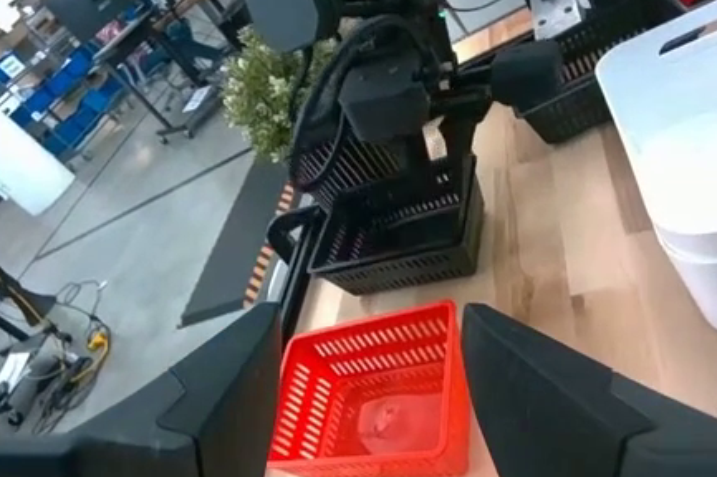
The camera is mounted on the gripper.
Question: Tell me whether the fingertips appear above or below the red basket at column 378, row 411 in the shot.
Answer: above

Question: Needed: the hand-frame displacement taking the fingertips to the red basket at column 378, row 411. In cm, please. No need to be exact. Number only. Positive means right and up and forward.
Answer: 3, -22, 25

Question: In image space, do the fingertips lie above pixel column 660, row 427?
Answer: yes

